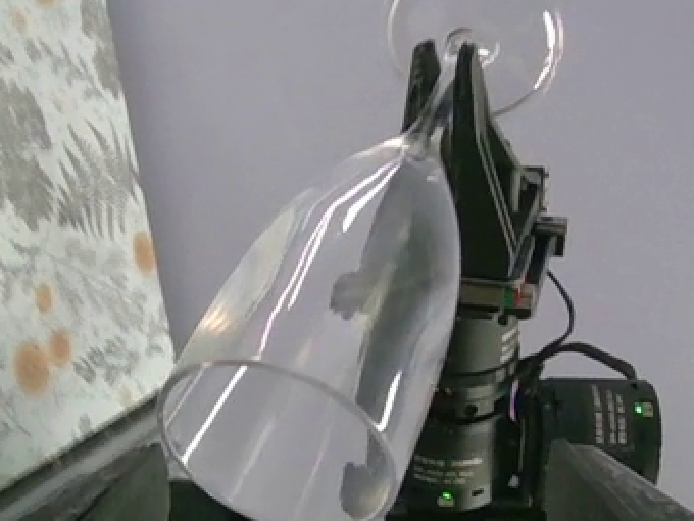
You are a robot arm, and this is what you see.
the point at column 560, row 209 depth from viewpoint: 0.776 m
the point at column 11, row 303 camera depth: 0.598 m
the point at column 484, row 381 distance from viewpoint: 0.364 m
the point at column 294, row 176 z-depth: 0.827 m
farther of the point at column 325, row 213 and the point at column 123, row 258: the point at column 123, row 258
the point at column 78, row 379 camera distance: 0.666 m
